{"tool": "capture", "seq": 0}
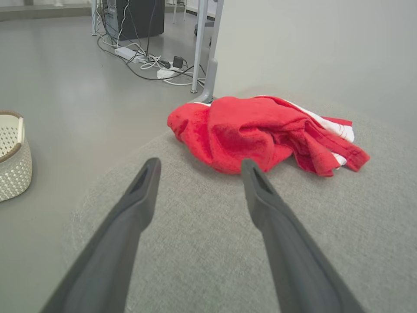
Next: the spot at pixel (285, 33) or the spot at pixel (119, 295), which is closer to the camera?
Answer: spot at pixel (119, 295)
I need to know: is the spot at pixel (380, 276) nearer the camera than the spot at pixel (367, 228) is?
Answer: yep
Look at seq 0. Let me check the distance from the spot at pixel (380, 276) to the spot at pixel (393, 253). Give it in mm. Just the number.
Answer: 27
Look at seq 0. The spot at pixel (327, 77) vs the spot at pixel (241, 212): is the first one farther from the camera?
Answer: yep
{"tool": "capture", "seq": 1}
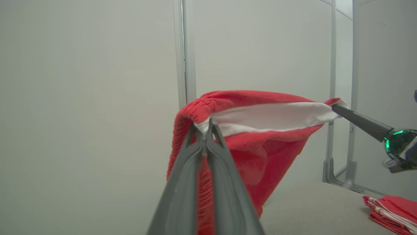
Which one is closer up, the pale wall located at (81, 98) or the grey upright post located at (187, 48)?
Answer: pale wall
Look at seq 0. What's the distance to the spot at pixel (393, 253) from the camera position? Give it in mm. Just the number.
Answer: 168
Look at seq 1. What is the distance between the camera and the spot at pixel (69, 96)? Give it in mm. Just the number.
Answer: 412
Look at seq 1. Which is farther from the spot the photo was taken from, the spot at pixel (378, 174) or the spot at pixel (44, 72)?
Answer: spot at pixel (378, 174)
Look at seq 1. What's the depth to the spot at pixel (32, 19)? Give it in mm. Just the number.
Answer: 358
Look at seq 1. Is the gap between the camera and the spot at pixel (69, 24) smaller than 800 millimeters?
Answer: yep
